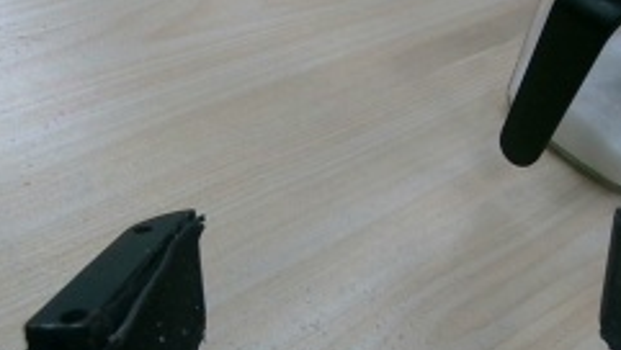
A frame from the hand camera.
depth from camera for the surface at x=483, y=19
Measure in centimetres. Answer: 27.8
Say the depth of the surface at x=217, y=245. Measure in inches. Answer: 7.0
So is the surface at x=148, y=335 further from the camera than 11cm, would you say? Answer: no
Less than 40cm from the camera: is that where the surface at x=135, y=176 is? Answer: yes
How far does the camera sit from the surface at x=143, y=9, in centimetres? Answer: 26.9
